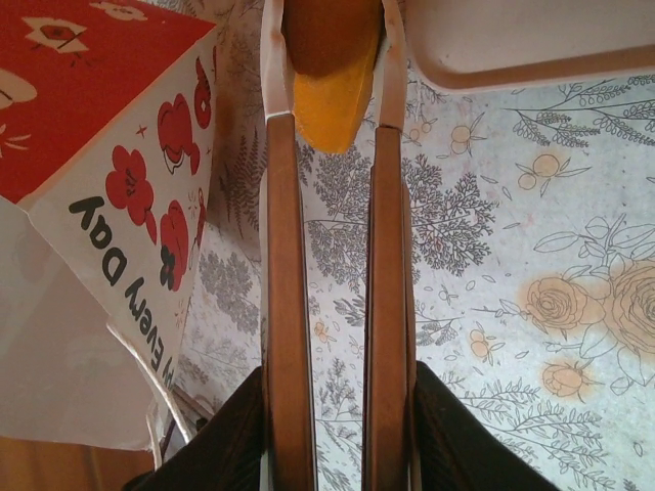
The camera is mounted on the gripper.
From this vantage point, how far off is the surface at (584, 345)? 7.4 inches from the camera.
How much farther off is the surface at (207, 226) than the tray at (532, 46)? Estimated 11.0 inches.
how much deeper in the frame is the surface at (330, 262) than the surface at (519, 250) The surface at (330, 262) is farther by 4.3 inches.
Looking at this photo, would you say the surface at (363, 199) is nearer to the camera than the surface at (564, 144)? Nope
